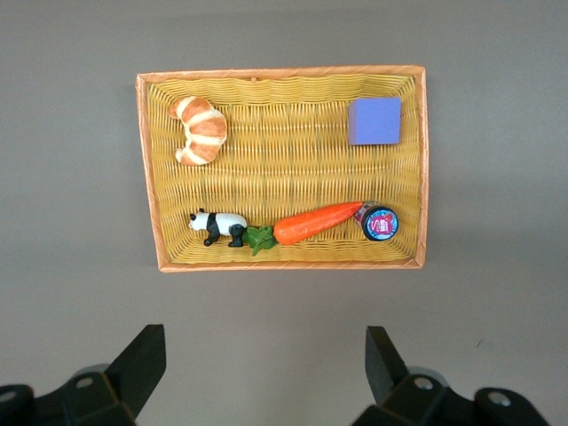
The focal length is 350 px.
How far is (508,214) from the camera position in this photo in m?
0.548

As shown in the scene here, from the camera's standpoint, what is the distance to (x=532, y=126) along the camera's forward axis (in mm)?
525

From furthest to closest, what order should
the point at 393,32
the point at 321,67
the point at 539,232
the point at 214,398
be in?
1. the point at 214,398
2. the point at 539,232
3. the point at 393,32
4. the point at 321,67

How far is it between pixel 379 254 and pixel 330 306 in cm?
13.0

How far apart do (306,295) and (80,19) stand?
55.2cm

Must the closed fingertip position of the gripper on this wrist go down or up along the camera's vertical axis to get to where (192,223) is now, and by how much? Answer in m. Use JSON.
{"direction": "up", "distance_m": 0.052}

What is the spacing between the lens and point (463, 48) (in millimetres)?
508

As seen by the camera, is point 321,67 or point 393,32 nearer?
point 321,67

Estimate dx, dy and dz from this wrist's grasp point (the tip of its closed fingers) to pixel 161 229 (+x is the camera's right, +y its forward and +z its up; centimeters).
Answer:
(-17.5, 34.3, 4.4)

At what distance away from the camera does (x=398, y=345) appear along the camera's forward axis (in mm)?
588

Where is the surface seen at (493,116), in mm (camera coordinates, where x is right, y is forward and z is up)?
(317, 524, 154)

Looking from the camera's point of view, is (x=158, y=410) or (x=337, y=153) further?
(x=158, y=410)

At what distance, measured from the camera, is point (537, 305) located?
1.877 ft

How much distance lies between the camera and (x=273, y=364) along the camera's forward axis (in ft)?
1.963

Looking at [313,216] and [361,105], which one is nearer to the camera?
[361,105]

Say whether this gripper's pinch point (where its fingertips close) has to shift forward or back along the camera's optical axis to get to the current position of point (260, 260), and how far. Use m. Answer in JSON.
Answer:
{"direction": "forward", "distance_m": 0.347}

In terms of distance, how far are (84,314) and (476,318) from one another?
2.196 feet

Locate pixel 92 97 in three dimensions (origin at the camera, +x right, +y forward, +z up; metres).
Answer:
(-0.301, 0.529, 0.186)

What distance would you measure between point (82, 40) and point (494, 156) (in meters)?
0.659

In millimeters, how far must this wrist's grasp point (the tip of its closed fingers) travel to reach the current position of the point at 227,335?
459

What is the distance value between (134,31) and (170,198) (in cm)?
25.6

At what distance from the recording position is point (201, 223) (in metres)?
0.527

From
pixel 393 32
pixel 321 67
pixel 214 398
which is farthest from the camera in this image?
pixel 214 398

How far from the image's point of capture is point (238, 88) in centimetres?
48.9

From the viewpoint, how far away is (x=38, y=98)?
53.0 centimetres

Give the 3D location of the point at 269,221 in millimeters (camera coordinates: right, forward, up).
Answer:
(-28, 553, -7)

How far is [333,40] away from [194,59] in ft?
0.690
